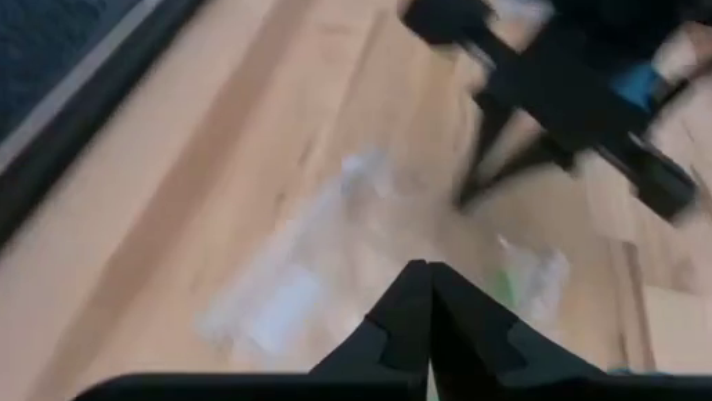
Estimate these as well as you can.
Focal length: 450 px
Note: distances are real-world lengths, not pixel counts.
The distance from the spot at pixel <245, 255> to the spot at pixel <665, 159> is 230 mm.
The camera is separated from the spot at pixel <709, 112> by 378 mm.
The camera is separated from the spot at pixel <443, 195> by 297 mm.
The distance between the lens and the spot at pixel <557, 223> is 292 mm.
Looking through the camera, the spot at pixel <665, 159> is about 215 mm away.
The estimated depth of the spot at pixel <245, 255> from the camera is 260 mm.
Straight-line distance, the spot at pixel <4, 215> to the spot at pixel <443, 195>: 250 mm.
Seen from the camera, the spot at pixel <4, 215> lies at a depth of 251 mm.
